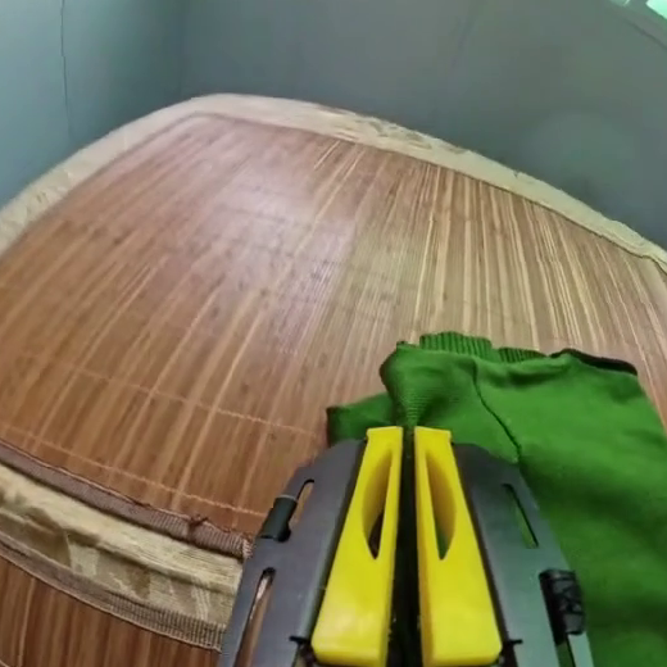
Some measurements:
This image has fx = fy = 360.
Roughly how far is the spot at pixel <534, 184> from the spot at pixel <617, 516> in the actual scene?
Answer:
approximately 0.737 m
What's the straight distance from the spot at pixel <329, 571> over to the spot at pixel <393, 331>?
Answer:
approximately 0.278 m
Report the point-to-point distance between the spot at pixel <561, 255> and the spot at pixel <553, 407>.
Answer:
approximately 0.369 m
Is the spot at pixel <534, 184> or the spot at pixel <393, 331> the nearer one?
Answer:
the spot at pixel <393, 331>
Which lies at a shorter distance from the camera: the spot at pixel <617, 516> or the spot at pixel <329, 571>?
Answer:
the spot at pixel <329, 571>
